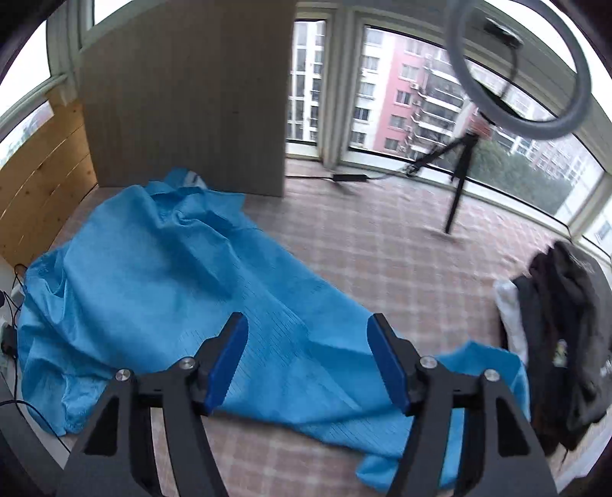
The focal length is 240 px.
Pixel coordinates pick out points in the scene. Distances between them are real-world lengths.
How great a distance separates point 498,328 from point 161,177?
2.274ft

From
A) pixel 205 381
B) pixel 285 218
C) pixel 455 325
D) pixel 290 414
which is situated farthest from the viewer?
pixel 285 218

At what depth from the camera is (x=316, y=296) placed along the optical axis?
28.1cm

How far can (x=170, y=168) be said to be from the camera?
1.302 feet

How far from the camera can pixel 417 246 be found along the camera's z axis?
14.09 inches

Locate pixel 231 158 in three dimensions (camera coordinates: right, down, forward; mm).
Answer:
(-126, -167, 370)

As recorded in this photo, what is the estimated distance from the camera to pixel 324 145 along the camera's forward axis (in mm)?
442

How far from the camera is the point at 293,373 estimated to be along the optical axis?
0.754ft

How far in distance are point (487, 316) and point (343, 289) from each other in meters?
0.248

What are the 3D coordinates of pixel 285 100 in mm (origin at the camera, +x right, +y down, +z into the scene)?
(-28, -228, 292)

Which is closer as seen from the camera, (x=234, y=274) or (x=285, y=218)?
(x=234, y=274)

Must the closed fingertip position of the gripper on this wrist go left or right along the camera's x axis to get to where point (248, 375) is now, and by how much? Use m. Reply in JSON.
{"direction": "left", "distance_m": 0.058}

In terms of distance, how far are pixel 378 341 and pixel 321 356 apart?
156 mm

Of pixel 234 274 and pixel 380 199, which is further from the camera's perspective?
pixel 380 199

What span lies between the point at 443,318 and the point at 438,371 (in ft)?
0.874

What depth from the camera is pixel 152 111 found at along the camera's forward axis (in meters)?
0.311

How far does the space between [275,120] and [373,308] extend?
1.012ft

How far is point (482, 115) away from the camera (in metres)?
0.224

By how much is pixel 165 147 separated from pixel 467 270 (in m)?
0.599

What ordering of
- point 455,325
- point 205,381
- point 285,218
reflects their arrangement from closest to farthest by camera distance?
point 205,381
point 455,325
point 285,218

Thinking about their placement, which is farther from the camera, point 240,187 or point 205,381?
point 240,187

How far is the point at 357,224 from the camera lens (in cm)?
38.2

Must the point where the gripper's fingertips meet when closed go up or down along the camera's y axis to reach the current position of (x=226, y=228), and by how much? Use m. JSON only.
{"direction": "up", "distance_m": 0.073}

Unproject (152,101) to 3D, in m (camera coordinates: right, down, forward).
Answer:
(-0.283, -0.285, 0.298)

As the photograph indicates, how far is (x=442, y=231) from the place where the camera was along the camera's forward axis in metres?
0.380

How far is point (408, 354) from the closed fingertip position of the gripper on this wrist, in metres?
0.062

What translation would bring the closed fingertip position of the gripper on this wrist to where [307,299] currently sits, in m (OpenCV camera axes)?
(0.003, 0.017, 0.150)
